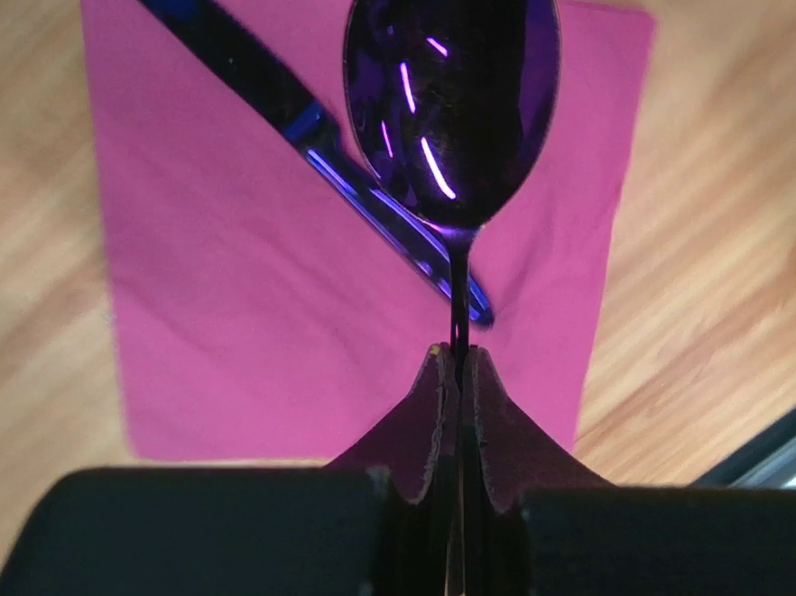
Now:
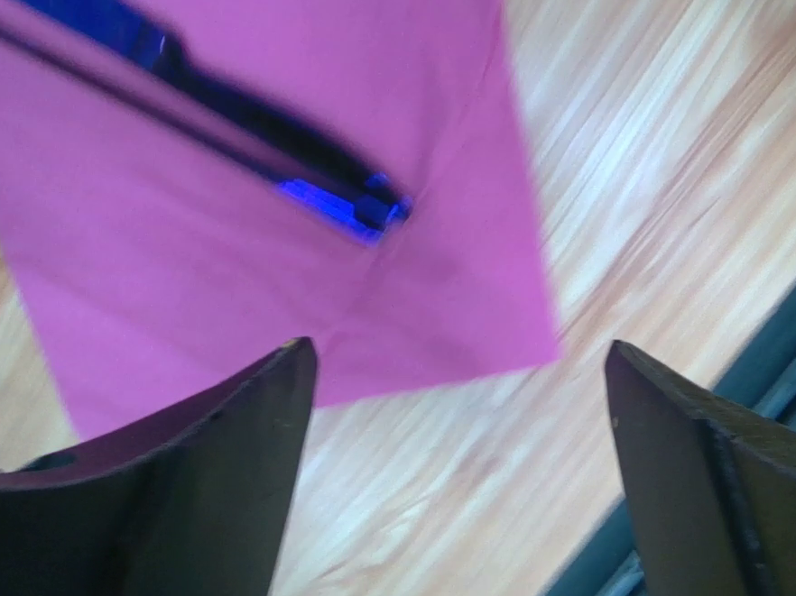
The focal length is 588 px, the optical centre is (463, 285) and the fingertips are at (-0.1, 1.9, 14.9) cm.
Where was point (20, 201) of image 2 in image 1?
[137, 228]
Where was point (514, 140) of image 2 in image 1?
[593, 287]
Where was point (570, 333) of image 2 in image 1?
[584, 438]
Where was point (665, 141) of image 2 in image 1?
[702, 314]
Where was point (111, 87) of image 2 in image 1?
[263, 148]
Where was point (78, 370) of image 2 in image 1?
[147, 387]
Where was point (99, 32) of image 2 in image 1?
[264, 101]
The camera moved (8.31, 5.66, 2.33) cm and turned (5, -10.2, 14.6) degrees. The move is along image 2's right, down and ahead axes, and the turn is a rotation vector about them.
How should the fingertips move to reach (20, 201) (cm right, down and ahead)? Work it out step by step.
Same point in image 1: (137, 228)
Lens distortion: small
Without the rotation = (137, 228) rotated by (-5, 10.2, -14.6) degrees = (264, 346)
Shift in x = 264 − 20 = 244 px
Pixels from centre = 264 − 463 = -199 px
Depth = (focal length × move right − pixels from centre × move ahead) / shift = (588 × 8.31 − (-199) × 2.33) / 244 = (4886.28 − (-463.67)) / 244 = 5349.95 / 244 = 21.9 cm
Right of the camera ≈ -16.8 cm
Down from the camera ≈ -3.2 cm
Offset = (right, down, depth) − fingertips = (-16.8, -3.2, 21.9) − (-0.1, 1.9, 14.9) = (-16.7, -5.1, 7.0) cm
Between the fingers? no
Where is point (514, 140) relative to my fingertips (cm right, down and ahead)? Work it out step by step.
Same point in image 1: (593, 287)
Lens distortion: small
Without the rotation = (593, 287) rotated by (-5, 10.2, -14.6) degrees = (710, 291)
Shift in x = 710 − 514 = 196 px
Pixels from centre = 710 − 463 = 247 px
Depth = (focal length × move right − pixels from centre × move ahead) / shift = (588 × 8.31 − 247 × 2.33) / 196 = (4886.28 − 575.51) / 196 = 4310.77 / 196 = 22.0 cm
Right of the camera = (x − centre x) × depth / focal length = (514 − 463) × 22.0 / 588 = 1.9 cm
Down from the camera = (y − centre y) × depth / focal length = (140 − 285) × 22.0 / 588 = -5.4 cm
Offset = (right, down, depth) − fingertips = (1.9, -5.4, 22.0) − (-0.1, 1.9, 14.9) = (2.0, -7.3, 7.1) cm
Between the fingers? no
